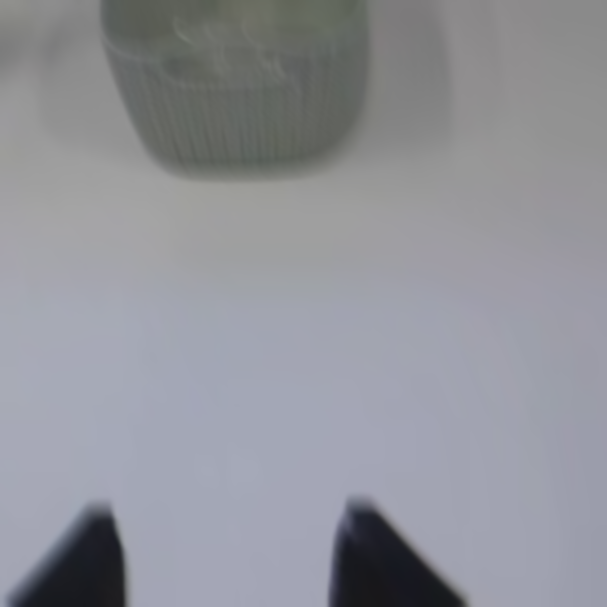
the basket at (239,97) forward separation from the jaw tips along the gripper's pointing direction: 37 centimeters.
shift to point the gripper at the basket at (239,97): 2 centimeters right, 2 centimeters up.
